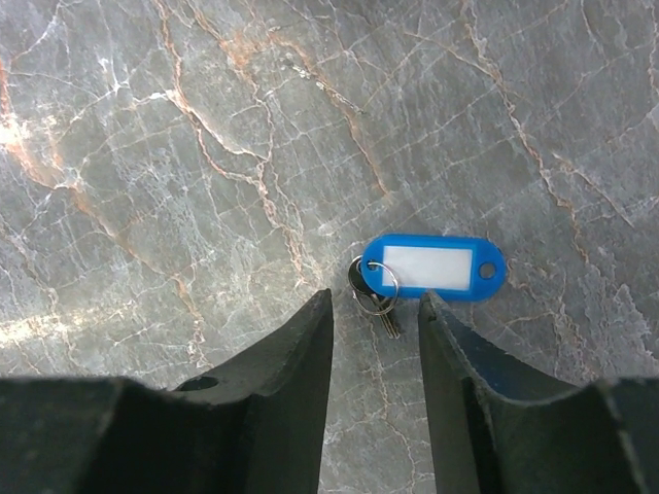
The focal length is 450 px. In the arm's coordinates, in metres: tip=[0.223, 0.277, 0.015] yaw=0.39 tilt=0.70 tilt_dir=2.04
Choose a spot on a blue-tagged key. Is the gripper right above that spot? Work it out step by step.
Blue-tagged key: at (429, 268)
Where the gripper would land: (376, 294)
Gap right in the picture: about 0.018 m
Gap up in the picture: about 0.010 m
Picture right, in the arm's axes = (cos(yaw), sin(yaw)) = (cos(0.39), sin(0.39)) = (0.925, 0.380)
Picture up, in the arm's axes = (-sin(yaw), cos(yaw)) = (-0.380, 0.925)
Move = gap right * picture right + gap up * picture up = 0.018 * (0.925, 0.380) + 0.010 * (-0.380, 0.925) = (0.013, 0.016) m
Target = tip + move = (0.223, 0.277) + (0.013, 0.016) = (0.236, 0.293) m
Distance to move = sqrt(0.013^2 + 0.016^2) = 0.021 m
Lined up (within 0.02 m)? 0.021 >= 0.02, so no
